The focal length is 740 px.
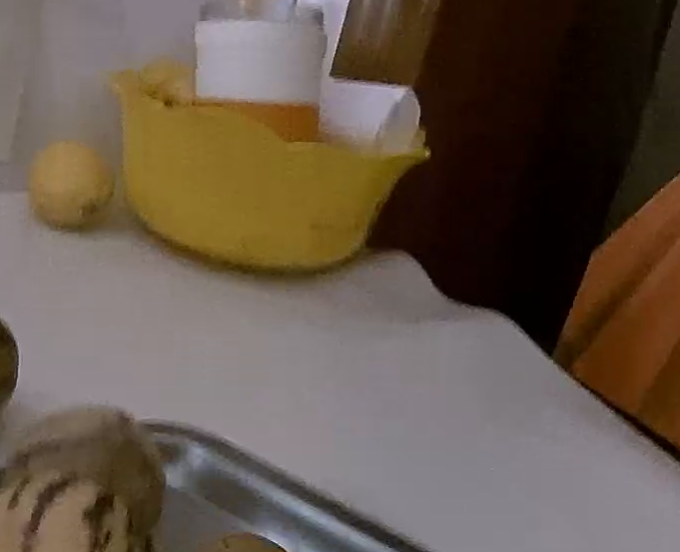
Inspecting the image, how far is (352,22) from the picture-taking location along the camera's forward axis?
0.555 m

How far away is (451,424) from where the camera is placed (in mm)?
361

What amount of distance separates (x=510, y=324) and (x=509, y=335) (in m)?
0.016

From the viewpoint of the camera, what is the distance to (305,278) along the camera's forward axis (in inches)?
18.79

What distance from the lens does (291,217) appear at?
1.412 ft

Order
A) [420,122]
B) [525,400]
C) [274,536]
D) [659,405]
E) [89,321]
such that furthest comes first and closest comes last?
[659,405] → [420,122] → [525,400] → [89,321] → [274,536]

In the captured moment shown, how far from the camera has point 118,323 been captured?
360 millimetres

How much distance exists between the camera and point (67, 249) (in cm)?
42.5

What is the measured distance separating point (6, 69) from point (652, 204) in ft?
1.744

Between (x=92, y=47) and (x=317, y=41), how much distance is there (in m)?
0.162

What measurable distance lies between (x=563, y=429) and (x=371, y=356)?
4.46 inches

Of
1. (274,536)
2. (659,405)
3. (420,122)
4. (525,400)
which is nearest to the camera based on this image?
(274,536)

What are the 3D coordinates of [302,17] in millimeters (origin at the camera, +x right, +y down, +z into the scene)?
(-19, -159, 439)

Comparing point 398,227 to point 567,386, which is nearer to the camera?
point 567,386

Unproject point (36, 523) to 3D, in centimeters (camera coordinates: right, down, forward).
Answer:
(-6.8, 5.4, 15.2)

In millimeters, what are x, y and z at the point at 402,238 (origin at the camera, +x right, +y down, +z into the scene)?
(51, -31, 607)

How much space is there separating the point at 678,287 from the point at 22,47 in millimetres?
557

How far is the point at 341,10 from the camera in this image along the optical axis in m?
0.561

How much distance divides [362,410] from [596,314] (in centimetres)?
41.0

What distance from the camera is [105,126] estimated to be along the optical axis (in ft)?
1.709

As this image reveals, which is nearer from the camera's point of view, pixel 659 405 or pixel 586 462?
pixel 586 462

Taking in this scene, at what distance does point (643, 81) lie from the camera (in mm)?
625

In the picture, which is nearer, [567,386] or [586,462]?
[586,462]
